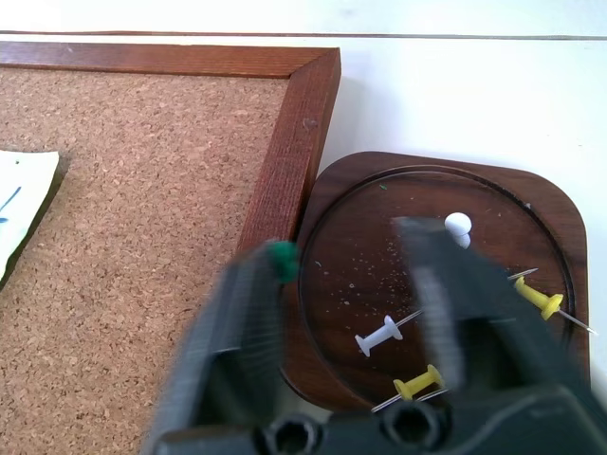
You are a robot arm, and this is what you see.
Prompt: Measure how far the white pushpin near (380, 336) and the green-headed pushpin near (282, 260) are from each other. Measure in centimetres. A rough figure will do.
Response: 4 centimetres

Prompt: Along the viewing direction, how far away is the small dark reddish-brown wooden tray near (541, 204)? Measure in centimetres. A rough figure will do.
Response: 13 centimetres

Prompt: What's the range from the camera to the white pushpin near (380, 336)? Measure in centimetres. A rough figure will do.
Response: 12 centimetres

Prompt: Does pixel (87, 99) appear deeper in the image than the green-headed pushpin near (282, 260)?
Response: yes

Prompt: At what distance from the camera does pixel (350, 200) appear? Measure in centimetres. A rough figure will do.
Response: 13 centimetres

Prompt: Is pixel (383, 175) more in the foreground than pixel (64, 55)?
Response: yes

